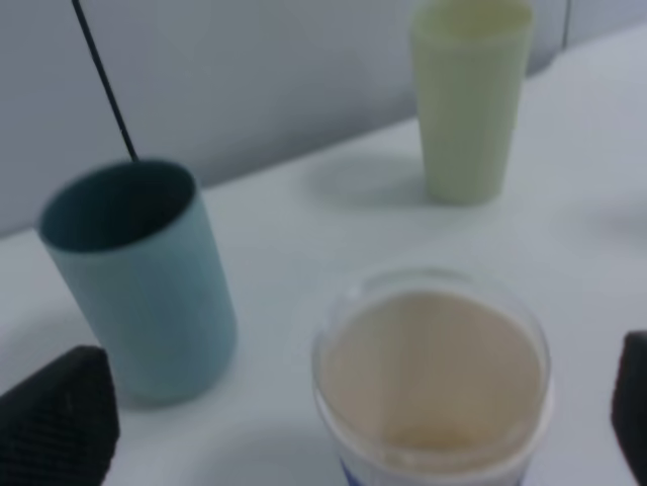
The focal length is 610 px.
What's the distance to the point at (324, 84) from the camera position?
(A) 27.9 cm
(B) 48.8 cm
(B) 48.8 cm
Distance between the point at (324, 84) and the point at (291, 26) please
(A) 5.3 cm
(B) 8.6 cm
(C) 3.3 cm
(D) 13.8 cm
(A) 5.3 cm
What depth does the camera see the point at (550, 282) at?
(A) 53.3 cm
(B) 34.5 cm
(B) 34.5 cm
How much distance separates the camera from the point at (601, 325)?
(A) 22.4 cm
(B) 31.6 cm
(B) 31.6 cm
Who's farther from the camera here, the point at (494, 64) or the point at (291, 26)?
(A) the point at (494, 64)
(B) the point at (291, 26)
(B) the point at (291, 26)
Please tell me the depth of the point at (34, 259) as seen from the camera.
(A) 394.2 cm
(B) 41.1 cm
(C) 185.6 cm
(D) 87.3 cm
(B) 41.1 cm
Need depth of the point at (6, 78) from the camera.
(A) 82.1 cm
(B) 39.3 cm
(B) 39.3 cm
